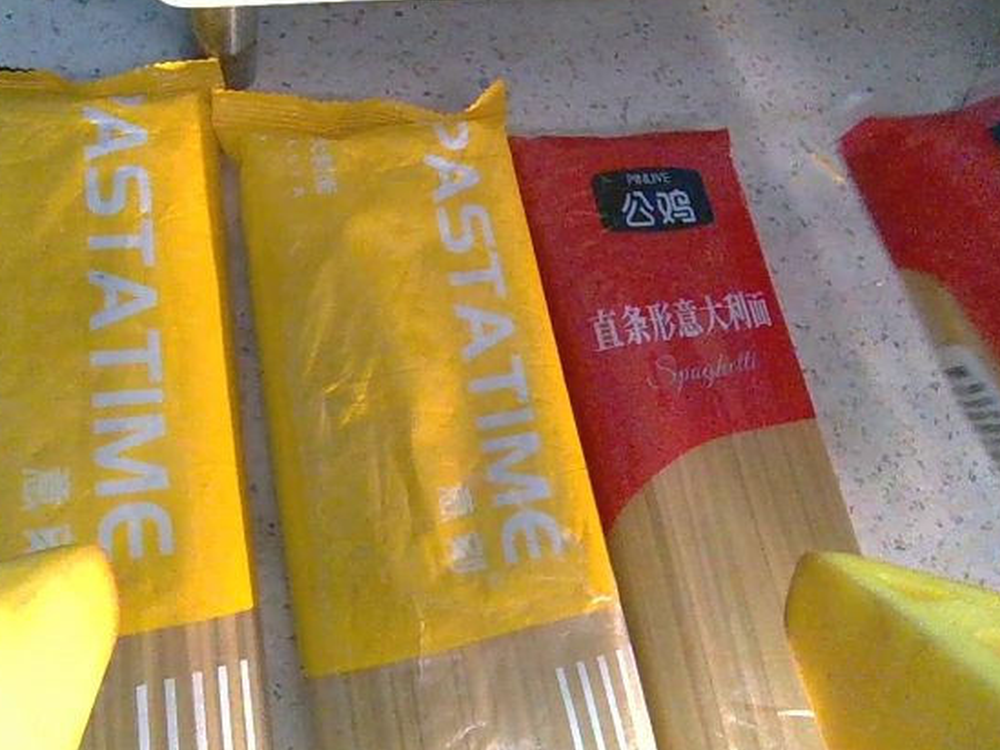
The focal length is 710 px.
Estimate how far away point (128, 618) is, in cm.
15.4
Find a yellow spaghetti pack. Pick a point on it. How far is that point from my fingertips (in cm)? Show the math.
Where the fingertips would meet: pixel (448, 588), depth: about 9.3 cm
Yellow spaghetti pack: pixel (465, 639), depth: about 17.0 cm
Ahead = object depth - fingertip depth = 17.0 - 9.3 = 7.7 cm
Right of the fingertips: about 0.5 cm
Down from the fingertips: about 4.1 cm
Distance = sqrt(ahead^2 + right^2 + down^2) = sqrt(7.7^2 + 0.5^2 + 4.1^2) = 8.7 cm
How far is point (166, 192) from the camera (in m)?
0.186
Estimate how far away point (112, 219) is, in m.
0.177
